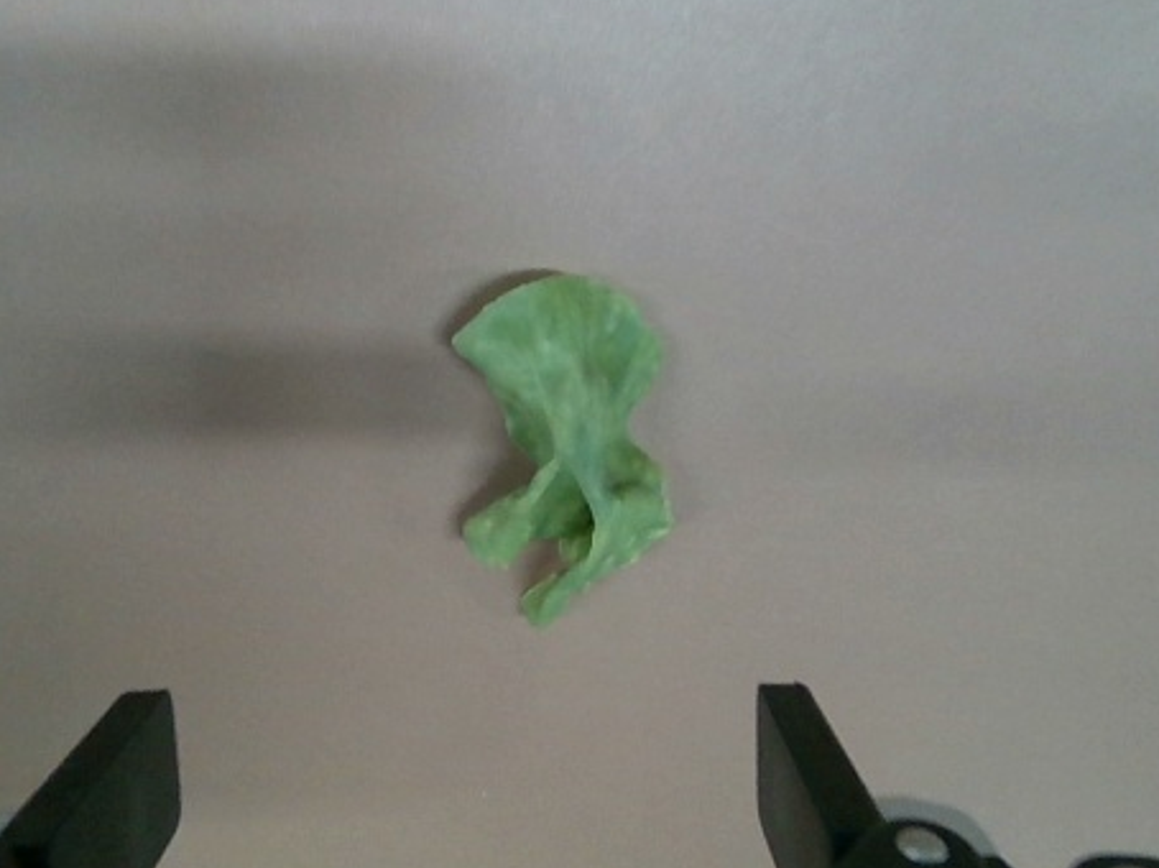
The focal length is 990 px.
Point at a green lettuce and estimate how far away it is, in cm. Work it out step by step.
Pixel: (565, 351)
Edge pixels: (549, 277), (573, 595)
Span in the image = sqrt((573 - 549)^2 + (595 - 277)^2) = 319 px
Real span: about 10.8 cm
Depth = focal length * real span / span in the image = 990 * 10.8 / 319 = 33.5 cm
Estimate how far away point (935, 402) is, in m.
0.36
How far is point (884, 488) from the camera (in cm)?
36.4
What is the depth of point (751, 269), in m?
0.34
